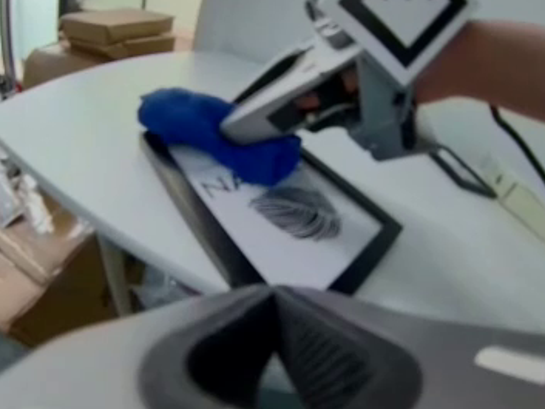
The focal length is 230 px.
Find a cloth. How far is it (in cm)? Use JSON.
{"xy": [195, 118], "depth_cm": 18.0}
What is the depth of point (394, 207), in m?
0.244
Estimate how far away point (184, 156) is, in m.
0.195
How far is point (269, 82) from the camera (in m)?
0.204
